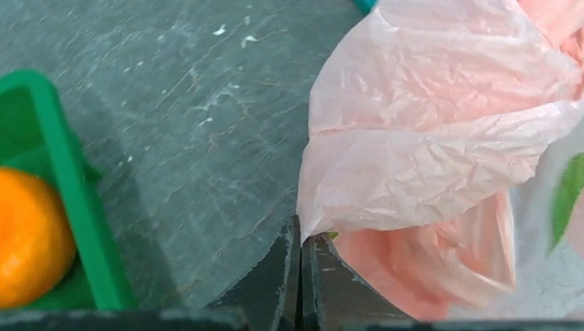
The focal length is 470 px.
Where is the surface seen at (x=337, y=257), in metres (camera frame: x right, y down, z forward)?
(0.011, 0.021, 0.107)

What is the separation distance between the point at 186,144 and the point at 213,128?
0.071ft

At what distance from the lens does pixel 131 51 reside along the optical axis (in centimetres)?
35.9

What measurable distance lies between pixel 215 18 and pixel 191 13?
0.020 meters

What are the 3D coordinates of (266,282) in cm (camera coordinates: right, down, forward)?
(-0.5, 2.3, 9.1)

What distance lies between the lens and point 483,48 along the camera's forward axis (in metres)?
0.127

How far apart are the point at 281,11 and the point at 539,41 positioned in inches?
10.23

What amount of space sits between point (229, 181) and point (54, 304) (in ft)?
0.426

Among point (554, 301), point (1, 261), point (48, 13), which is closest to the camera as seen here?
point (554, 301)

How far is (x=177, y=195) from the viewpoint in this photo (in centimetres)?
31.2

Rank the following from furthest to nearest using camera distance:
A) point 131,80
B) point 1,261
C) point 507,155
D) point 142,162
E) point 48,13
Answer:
1. point 48,13
2. point 131,80
3. point 142,162
4. point 1,261
5. point 507,155

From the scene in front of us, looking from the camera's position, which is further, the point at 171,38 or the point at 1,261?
the point at 171,38

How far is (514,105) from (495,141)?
0.015 metres

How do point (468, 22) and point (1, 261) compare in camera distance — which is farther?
point (1, 261)

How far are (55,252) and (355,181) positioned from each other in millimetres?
204

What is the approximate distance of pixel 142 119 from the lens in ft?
1.102

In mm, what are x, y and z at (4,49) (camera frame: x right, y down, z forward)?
(-224, -90, 370)

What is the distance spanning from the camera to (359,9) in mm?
355

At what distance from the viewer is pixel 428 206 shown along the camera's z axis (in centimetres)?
12.3

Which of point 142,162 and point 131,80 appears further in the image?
point 131,80

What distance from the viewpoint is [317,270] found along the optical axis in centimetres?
9.8

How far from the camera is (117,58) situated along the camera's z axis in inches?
14.08

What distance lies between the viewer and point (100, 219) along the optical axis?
0.889 ft
